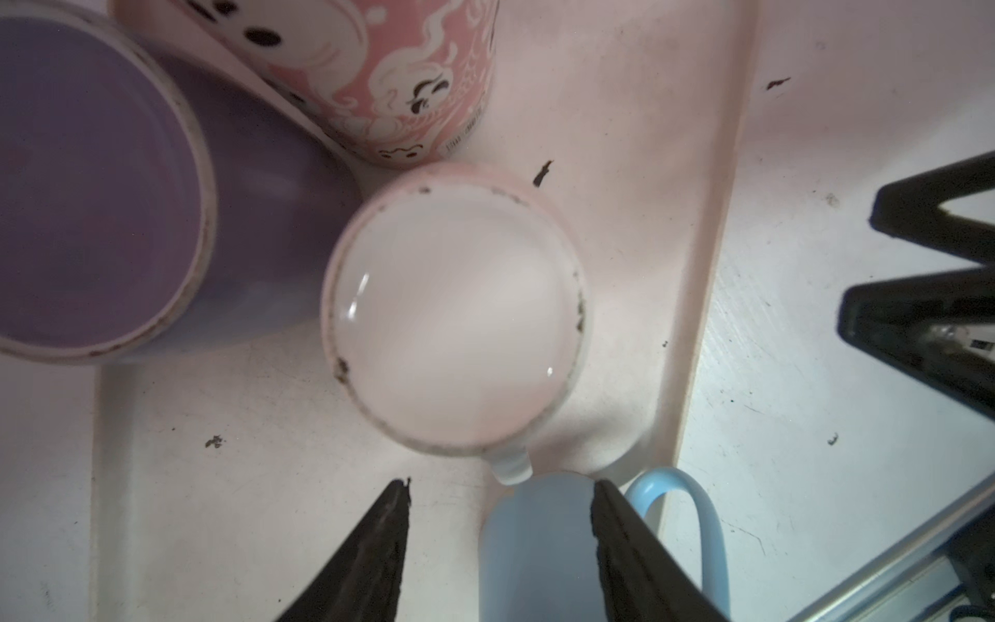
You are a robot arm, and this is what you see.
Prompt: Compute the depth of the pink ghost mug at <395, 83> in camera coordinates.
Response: 9.1 cm.

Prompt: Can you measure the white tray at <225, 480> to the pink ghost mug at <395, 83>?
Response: 19.2 cm.

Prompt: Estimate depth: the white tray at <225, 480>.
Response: 17.2 cm.

